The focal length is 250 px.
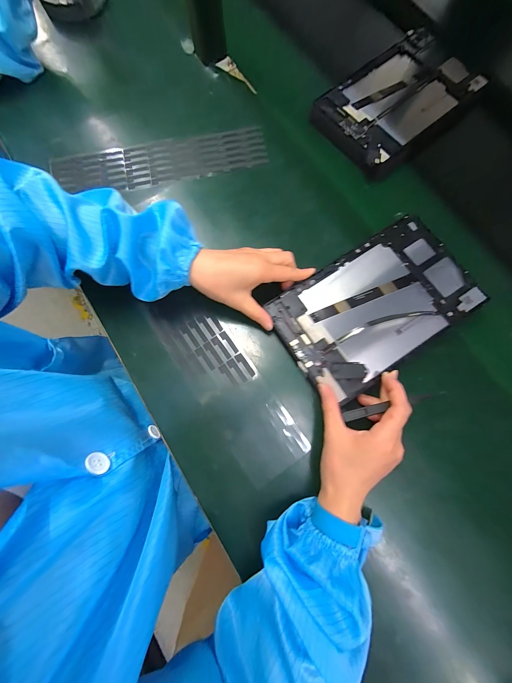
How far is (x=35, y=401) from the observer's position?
0.670ft

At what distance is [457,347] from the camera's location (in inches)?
13.05

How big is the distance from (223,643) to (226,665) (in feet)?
0.049

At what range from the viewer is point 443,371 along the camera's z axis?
1.075ft

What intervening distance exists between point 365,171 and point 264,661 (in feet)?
1.858

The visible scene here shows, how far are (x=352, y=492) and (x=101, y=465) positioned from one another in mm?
239

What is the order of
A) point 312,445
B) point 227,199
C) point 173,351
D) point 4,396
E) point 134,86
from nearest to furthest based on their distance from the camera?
point 4,396, point 312,445, point 173,351, point 227,199, point 134,86

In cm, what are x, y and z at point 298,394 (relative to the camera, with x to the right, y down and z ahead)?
(5.4, 6.6, 31.8)

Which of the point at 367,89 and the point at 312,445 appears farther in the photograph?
the point at 367,89

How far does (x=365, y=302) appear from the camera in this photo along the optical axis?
12.58 inches

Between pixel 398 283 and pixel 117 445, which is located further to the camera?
pixel 398 283

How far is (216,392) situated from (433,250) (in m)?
0.338

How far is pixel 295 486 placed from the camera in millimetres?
299

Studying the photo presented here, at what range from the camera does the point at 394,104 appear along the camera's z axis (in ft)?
1.276

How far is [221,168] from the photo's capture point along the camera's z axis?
0.395m

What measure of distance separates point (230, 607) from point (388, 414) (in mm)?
257

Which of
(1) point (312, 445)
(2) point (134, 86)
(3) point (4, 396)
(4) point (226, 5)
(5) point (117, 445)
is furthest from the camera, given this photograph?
(4) point (226, 5)

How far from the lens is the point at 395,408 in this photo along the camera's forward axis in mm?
257

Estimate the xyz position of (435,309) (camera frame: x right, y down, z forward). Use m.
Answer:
(0.223, -0.040, 0.316)

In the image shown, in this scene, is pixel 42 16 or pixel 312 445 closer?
pixel 312 445

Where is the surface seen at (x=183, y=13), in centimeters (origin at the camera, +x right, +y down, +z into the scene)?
(-16.7, -75.7, 58.8)

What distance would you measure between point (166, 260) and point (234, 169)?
0.224m

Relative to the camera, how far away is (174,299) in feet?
1.156
